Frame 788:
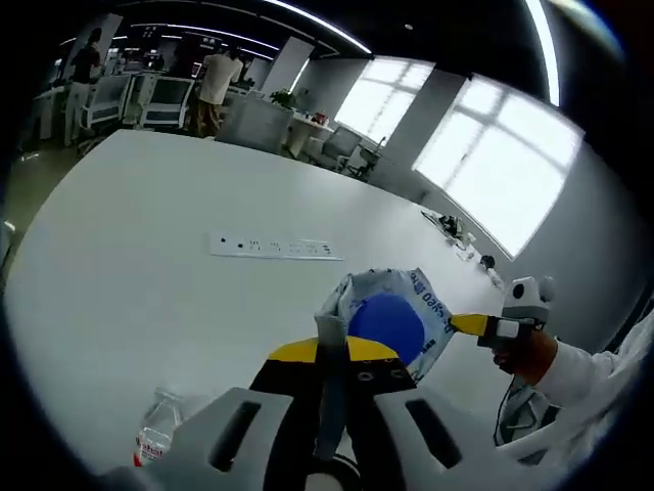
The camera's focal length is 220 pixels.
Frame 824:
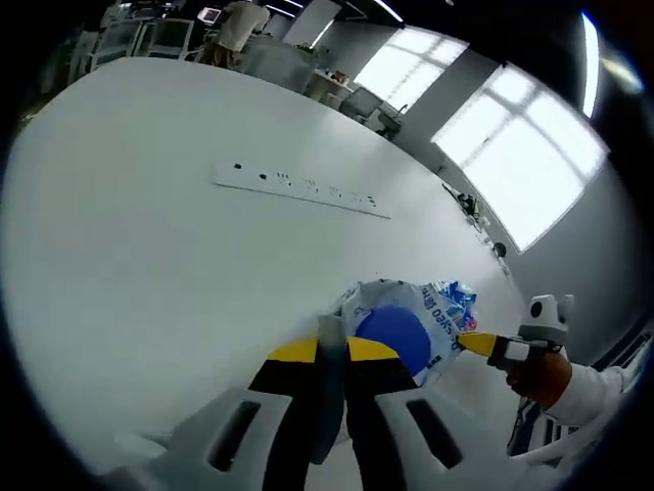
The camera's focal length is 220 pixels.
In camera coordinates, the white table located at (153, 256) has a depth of 0.12 m.
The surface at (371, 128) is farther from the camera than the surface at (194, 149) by 2.48 m.
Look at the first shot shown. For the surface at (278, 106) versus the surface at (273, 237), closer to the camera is the surface at (273, 237).
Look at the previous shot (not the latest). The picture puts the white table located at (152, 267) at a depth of 0.23 m.
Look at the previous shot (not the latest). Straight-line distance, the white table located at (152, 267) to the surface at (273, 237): 0.25 m.
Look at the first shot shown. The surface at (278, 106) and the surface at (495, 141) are 2.29 m apart.
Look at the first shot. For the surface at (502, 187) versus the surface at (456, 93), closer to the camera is the surface at (502, 187).
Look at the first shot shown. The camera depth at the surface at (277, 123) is 1.29 m.
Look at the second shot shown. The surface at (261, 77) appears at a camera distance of 0.95 m.
